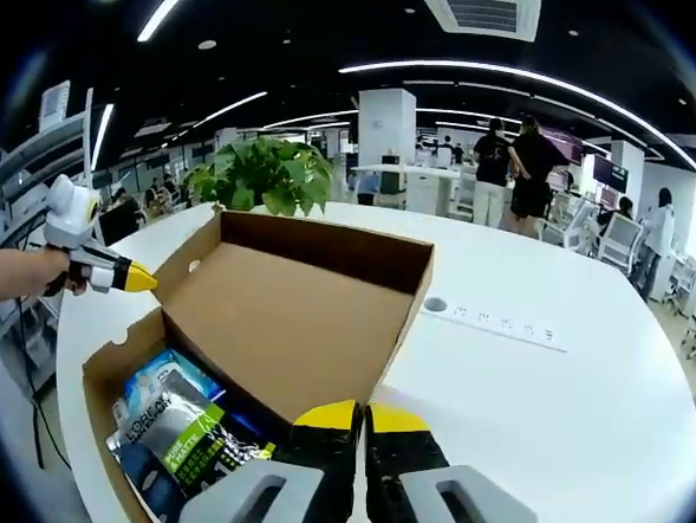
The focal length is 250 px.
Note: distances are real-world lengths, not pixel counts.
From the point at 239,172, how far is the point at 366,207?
631 mm

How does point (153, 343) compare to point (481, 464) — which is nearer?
point (481, 464)

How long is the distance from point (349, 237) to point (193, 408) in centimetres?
20.6

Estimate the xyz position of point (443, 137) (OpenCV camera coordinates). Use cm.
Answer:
(236.9, -320.2, 547.4)

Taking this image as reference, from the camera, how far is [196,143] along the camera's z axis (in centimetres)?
513.4

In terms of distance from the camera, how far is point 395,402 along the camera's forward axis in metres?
0.24

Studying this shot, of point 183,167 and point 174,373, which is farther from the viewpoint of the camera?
point 183,167

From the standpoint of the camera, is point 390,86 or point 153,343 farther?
point 390,86

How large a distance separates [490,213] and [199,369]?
110.87 inches

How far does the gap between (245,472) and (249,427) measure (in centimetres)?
12.9

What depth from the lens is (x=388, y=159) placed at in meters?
4.70

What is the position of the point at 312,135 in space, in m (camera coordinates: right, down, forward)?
(-0.899, -3.155, 5.632)

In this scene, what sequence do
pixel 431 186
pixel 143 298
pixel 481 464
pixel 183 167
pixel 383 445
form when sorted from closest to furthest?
1. pixel 383 445
2. pixel 481 464
3. pixel 143 298
4. pixel 431 186
5. pixel 183 167

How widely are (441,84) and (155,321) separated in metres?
5.82

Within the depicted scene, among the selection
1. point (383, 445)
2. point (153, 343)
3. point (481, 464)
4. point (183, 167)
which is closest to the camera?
point (383, 445)

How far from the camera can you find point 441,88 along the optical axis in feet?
13.84

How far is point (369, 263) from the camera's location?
21.9 cm

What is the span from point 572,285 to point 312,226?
62.9 cm

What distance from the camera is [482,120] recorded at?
4.88 m

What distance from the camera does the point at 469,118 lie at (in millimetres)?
5021

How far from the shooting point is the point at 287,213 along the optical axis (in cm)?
56.3

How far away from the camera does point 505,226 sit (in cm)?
236.9

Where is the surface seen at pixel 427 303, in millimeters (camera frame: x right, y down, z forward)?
(134, 70, 405)
